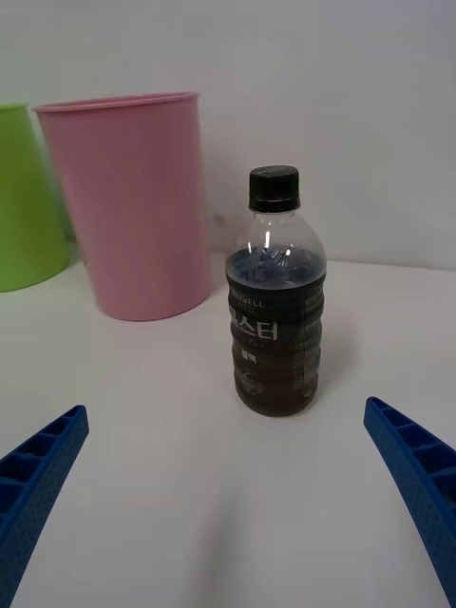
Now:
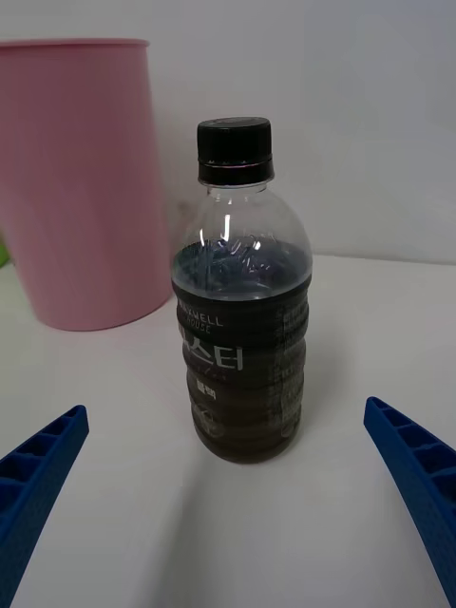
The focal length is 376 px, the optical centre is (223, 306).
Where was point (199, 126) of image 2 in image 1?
[251, 174]
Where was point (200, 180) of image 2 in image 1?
[250, 207]
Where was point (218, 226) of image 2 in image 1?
[262, 239]
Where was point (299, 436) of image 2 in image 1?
[317, 398]
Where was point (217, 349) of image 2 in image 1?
[259, 324]
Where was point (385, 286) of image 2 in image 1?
[392, 287]
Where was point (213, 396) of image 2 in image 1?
[253, 361]
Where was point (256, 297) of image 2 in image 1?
[287, 287]
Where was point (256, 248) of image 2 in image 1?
[287, 254]
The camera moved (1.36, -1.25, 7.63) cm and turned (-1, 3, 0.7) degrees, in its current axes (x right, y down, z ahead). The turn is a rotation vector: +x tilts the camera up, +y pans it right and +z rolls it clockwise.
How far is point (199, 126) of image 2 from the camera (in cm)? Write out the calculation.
Match in image 1: (251, 174)
Lens distortion: small
With the camera's turn undone = (251, 174) rotated by (1, -3, -0.7) degrees = (230, 167)
Parallax in y = 167 - 126 = 41 px
Pixels from centre = 167 - 306 = -139 px
Depth = (focal length × move down - pixels from centre × move ahead) / parallax = (376 × (-1.25) - (-139) × 7.63) / 41 = (-470 - (-1060.57)) / 41 = 590.57 / 41 = 14.4 cm
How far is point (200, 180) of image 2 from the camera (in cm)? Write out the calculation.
Match in image 1: (250, 207)
Lens distortion: small
With the camera's turn undone = (250, 207) rotated by (1, -3, -0.7) degrees = (229, 200)
Parallax in x = 229 - 200 = 29 px
Pixels from centre = 229 - 223 = 6 px
Depth = (focal length × move right - pixels from centre × move ahead) / parallax = (376 × 1.36 - 6 × 7.63) / 29 = (511.36 - 45.78) / 29 = 465.58 / 29 = 16.1 cm
